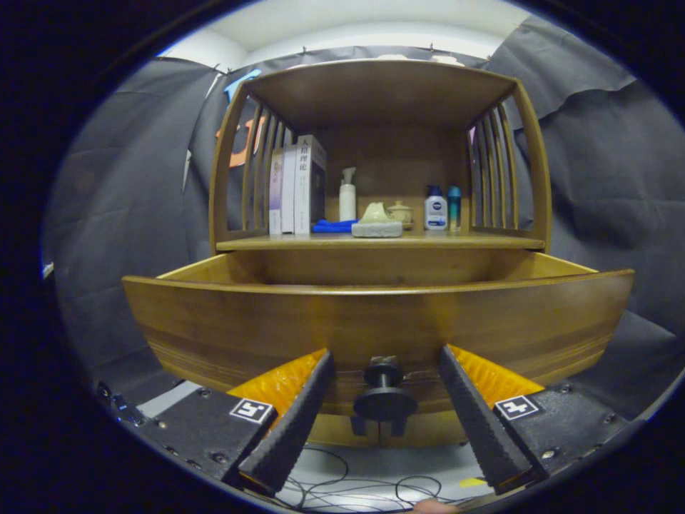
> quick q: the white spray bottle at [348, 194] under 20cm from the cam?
No
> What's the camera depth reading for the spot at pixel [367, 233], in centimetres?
31.9cm
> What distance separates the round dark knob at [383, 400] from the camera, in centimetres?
9.8cm
